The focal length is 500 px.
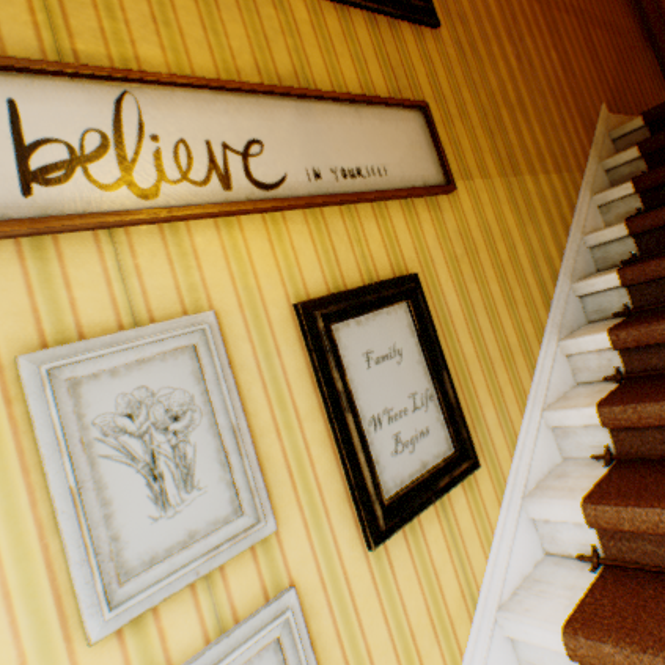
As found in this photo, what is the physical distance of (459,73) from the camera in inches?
94.7

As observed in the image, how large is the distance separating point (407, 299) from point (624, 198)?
2.03 metres

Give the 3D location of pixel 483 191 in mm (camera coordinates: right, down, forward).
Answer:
(735, -689, 2320)

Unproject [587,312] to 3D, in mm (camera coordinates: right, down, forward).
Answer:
(1393, -118, 2651)

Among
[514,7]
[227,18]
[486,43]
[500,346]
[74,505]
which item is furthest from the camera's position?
[514,7]

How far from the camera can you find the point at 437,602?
1697mm

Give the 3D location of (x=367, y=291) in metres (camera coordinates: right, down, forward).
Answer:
(0.12, -0.15, 1.72)

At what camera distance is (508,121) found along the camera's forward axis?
2.61m

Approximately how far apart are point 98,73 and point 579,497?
2.07 m

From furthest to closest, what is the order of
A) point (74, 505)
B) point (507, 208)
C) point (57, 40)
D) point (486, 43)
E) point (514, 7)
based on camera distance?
point (514, 7) → point (486, 43) → point (507, 208) → point (57, 40) → point (74, 505)

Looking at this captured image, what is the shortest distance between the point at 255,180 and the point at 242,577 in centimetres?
108

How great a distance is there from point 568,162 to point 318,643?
2.86 meters

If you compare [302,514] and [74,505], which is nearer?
[74,505]

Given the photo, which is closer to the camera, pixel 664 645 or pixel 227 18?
pixel 664 645

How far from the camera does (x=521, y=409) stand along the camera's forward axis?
216 centimetres

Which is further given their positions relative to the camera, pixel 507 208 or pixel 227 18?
pixel 507 208

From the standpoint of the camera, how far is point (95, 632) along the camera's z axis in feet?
3.69

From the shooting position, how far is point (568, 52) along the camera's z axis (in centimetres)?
336

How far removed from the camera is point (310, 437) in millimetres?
1521

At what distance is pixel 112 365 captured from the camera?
3.99 feet

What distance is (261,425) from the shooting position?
1436 mm

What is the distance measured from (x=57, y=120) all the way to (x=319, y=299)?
84 cm

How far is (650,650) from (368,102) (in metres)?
1.96
